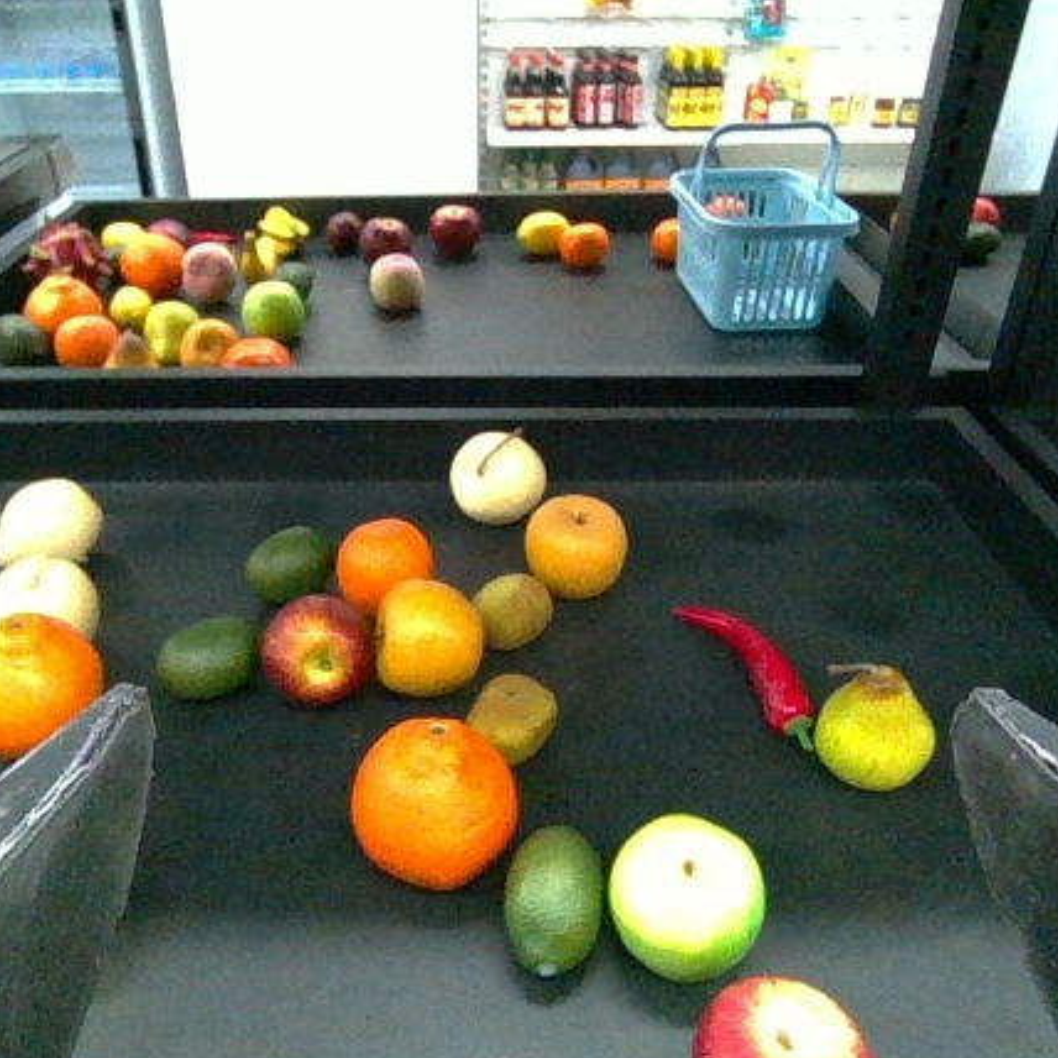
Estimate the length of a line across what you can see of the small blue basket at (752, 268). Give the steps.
Physical size ≈ 25.2 cm
Opposite edges: (681, 231), (856, 220)
Size in the image = √((856 - 681)² + (231 - 220)²) = 175 px
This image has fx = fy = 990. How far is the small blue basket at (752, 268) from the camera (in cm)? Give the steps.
Distance = focal length · physical size / size in the image = 990 · 25.2 / 175 = 142.6 cm
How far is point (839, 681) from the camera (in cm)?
75.1
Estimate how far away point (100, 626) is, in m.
0.815
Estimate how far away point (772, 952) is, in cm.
55.5
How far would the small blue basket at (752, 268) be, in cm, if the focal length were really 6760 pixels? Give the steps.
Distance = focal length · physical size / size in the image = 6760 · 25.2 / 175 = 973.4 cm
